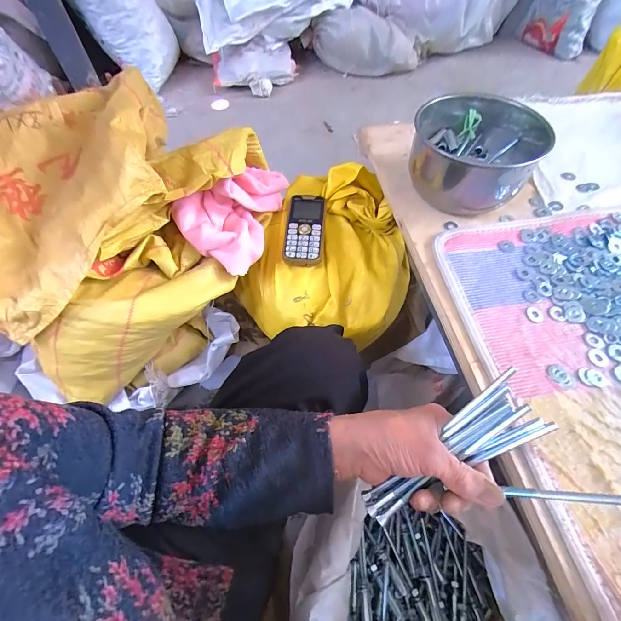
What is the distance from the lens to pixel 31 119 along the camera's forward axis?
47.7 cm

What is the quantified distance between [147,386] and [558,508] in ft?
1.729

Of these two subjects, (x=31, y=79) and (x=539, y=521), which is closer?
(x=539, y=521)

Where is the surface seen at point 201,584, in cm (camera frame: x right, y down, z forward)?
(-10.3, 26.0, 31.7)

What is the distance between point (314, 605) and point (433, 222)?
468mm

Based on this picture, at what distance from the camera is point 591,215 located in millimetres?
458

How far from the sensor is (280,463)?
0.958 feet

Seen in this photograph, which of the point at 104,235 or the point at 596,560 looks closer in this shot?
the point at 596,560

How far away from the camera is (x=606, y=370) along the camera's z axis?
340 mm

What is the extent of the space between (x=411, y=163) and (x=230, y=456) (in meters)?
0.450

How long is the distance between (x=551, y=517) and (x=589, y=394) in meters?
0.125

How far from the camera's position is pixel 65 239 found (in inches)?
14.97

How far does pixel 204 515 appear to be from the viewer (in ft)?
1.017

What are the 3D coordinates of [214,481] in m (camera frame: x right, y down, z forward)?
(-0.085, 0.150, 0.294)

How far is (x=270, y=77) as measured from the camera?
5.655ft

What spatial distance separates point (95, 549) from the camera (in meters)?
0.218

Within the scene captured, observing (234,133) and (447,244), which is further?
(234,133)

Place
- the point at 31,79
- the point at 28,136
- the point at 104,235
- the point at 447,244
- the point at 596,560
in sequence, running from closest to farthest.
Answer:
the point at 596,560
the point at 104,235
the point at 447,244
the point at 28,136
the point at 31,79

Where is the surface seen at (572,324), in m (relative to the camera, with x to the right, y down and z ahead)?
(0.289, 0.016, 0.368)

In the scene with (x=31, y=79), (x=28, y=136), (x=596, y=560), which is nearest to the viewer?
(x=596, y=560)

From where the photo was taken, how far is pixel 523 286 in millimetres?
393

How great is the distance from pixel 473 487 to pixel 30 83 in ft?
6.271

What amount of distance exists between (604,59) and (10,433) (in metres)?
1.478
